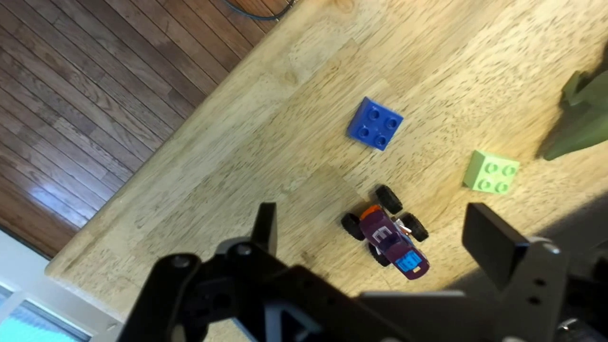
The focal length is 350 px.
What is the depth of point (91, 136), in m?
1.283
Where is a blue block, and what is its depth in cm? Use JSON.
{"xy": [375, 124], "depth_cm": 28.0}
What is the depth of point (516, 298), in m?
0.086
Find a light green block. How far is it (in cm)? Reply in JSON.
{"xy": [494, 173], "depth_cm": 29.5}
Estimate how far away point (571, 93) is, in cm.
28.4
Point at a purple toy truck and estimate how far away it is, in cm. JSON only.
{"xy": [392, 242], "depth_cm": 29.5}
